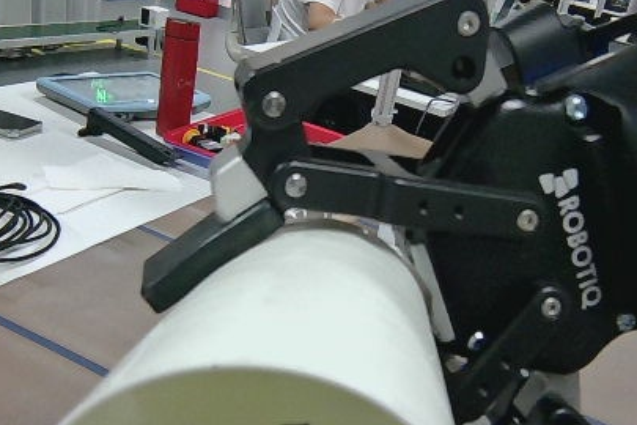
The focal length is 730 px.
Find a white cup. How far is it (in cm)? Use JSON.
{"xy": [309, 329], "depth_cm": 13.1}
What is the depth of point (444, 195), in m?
0.176
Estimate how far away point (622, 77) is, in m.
0.185
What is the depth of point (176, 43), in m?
1.323
